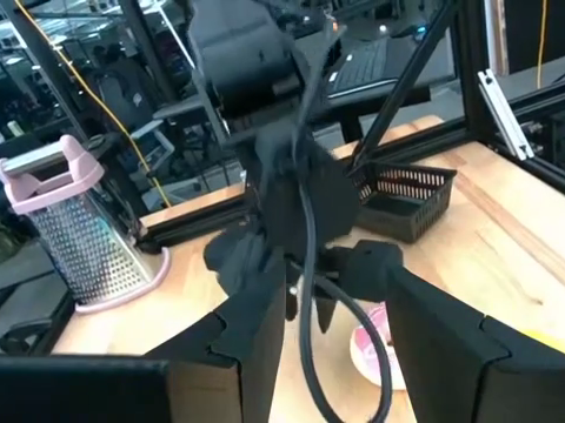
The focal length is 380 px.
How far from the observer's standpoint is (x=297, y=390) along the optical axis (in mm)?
356

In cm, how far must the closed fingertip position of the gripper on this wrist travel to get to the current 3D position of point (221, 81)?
19.6

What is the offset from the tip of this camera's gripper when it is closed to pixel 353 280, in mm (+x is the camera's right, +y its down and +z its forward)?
(42, 35, 195)

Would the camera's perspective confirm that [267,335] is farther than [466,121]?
No

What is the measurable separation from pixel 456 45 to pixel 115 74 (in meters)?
2.989

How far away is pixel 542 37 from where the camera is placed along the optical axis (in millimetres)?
2935

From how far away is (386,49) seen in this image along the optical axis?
108.3cm

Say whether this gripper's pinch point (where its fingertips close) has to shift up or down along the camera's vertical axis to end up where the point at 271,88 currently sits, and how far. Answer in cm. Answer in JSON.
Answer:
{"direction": "up", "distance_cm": 10.7}

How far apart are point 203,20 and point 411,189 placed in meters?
0.380

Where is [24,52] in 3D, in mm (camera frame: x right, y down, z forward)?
(-2105, -1301, 3181)

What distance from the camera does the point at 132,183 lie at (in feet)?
7.720

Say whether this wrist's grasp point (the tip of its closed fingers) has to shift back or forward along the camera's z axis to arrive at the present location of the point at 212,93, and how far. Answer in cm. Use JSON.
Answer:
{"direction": "forward", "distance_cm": 16.0}

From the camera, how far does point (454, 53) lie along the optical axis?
0.614m

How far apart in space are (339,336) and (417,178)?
10.27 inches

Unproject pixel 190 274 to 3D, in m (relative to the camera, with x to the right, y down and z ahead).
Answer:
(-0.143, 0.098, 0.598)

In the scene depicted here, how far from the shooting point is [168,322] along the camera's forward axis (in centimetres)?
51.5

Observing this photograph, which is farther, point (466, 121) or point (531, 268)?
point (466, 121)

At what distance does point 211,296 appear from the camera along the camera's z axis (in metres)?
0.531

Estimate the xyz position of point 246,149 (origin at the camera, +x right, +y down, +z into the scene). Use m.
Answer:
(-0.025, -0.043, 0.265)

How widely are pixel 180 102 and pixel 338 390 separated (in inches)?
37.73

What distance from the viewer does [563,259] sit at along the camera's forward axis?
37.3 centimetres

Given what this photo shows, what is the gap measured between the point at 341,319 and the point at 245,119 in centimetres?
24.7

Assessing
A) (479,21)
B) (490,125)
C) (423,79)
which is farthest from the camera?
(423,79)

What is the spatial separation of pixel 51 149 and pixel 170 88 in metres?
0.640

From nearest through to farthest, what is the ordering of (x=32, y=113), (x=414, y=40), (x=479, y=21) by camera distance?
1. (x=479, y=21)
2. (x=414, y=40)
3. (x=32, y=113)

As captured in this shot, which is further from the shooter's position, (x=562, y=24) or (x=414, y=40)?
(x=562, y=24)

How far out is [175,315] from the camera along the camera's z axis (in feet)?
1.713
